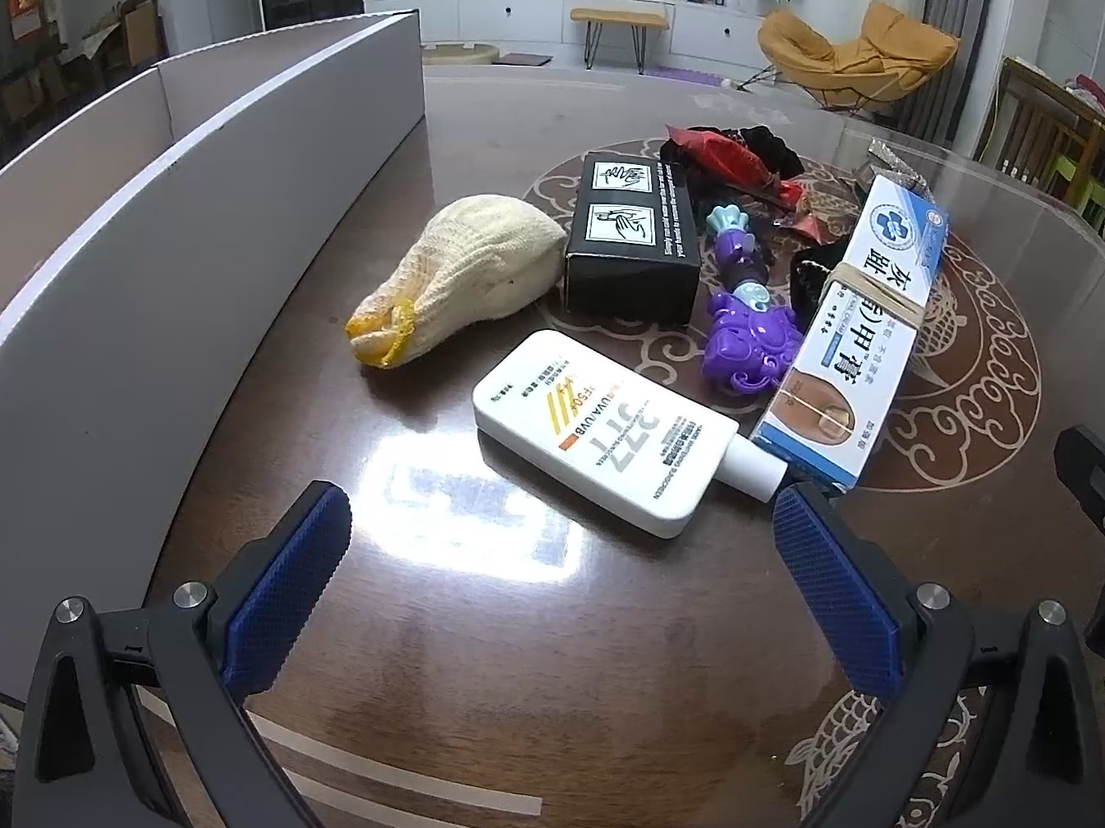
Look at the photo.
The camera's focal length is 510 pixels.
The length of the cream knitted glove seen at <465, 274> is what? Reply in plain English.

Physically, the cream knitted glove seen at <465, 274> is about 10 centimetres in length.

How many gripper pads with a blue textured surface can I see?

There are two blue textured gripper pads.

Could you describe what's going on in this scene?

A gripper with two dark jaws is held over a shiny brown table with assorted small items on it, including a white bottle, a bundled cream cloth item, a black box, a purple plastic toy and a blue and white box. A pale upright panel runs along the left side of the table. In the room behind are a mustard-coloured padded chair, a small bench and white cabinets.

Could you tell me the width of the black box seen at <634, 237>? Reply in plain English.

In reality, the black box seen at <634, 237> is 6 centimetres wide.

Between the purple toy seen at <745, 315> and the blue-white medicine box seen at <859, 331>, what's the distance? Reply in plain English.

A string stretched from the purple toy seen at <745, 315> to the blue-white medicine box seen at <859, 331> would measure 5 centimetres.

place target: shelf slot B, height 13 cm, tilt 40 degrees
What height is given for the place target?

13 cm

Please determine how far apart the thing seen at <162, 217> and the white sunscreen bottle seen at <613, 430> are. Reply in plain English.

The thing seen at <162, 217> and the white sunscreen bottle seen at <613, 430> are 17 centimetres apart.

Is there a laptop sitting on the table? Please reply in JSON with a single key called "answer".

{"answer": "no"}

